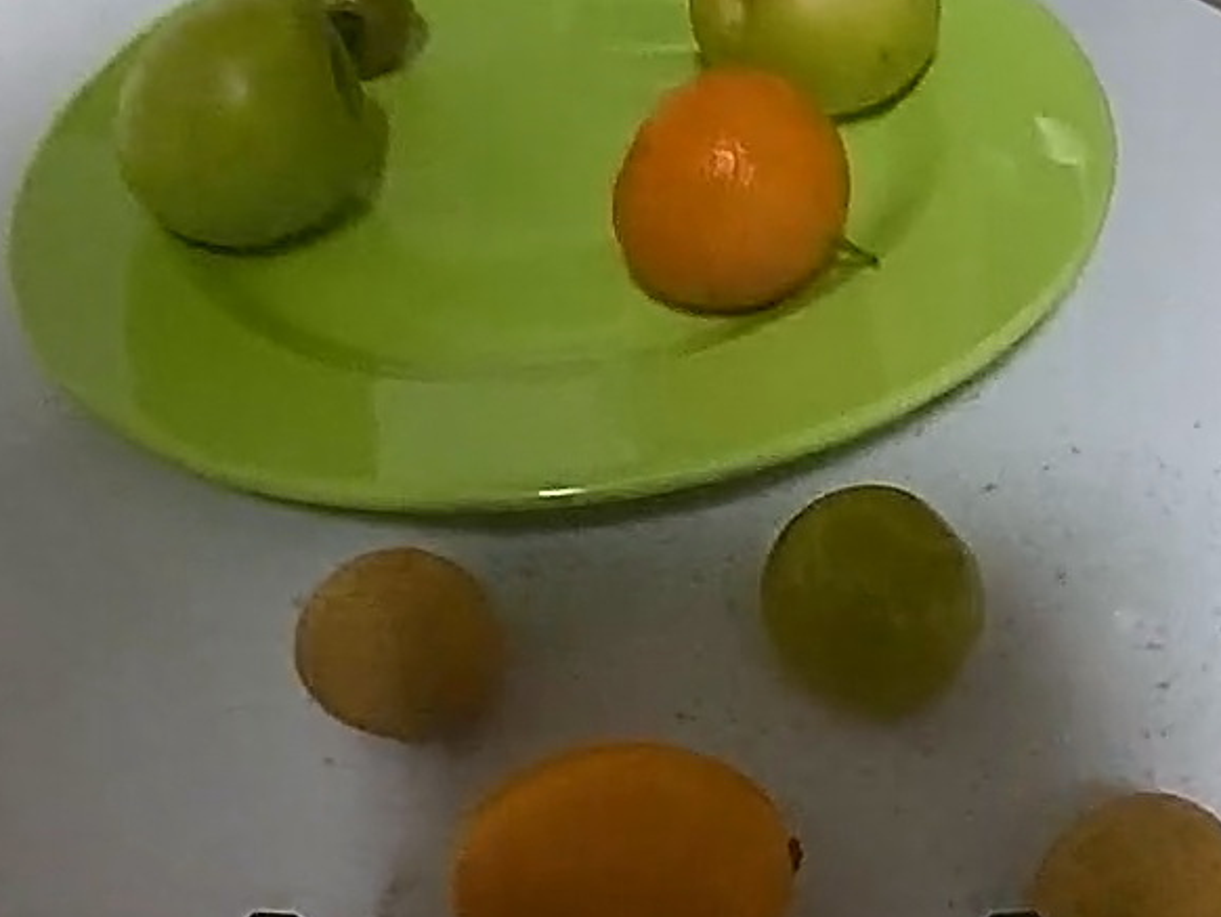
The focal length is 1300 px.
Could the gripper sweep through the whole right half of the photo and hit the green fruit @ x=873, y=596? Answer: yes
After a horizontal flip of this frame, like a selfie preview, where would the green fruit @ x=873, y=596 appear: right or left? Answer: left
